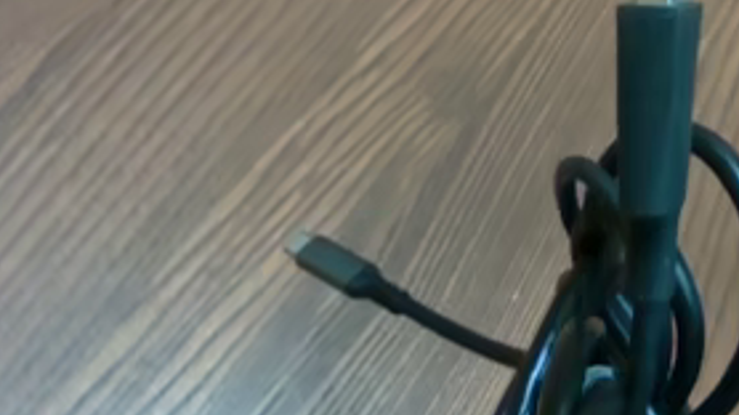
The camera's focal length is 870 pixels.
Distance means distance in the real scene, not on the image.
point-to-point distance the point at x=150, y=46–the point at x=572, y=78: 22.3 cm.
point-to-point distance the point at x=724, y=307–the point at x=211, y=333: 24.4 cm.
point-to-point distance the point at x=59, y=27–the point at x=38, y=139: 7.1 cm.
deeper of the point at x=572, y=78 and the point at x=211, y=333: The point at x=572, y=78.
